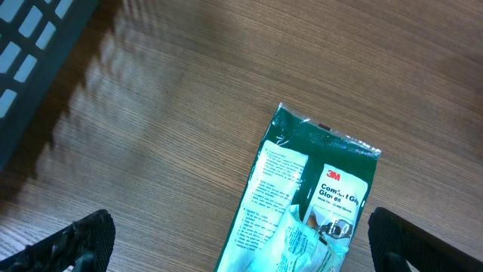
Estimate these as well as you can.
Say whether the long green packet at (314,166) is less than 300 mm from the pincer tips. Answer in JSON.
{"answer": true}
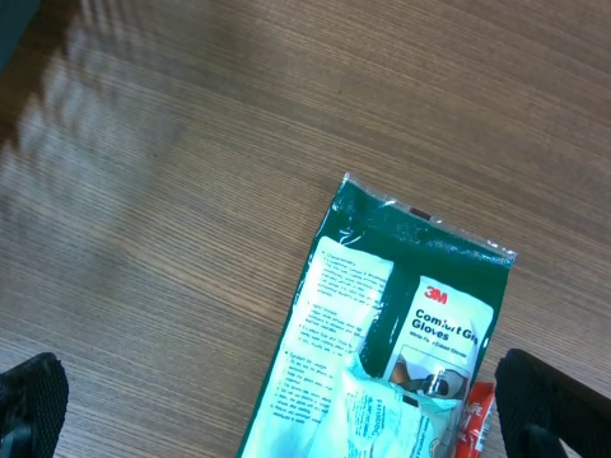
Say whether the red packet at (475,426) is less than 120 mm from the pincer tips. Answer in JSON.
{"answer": false}
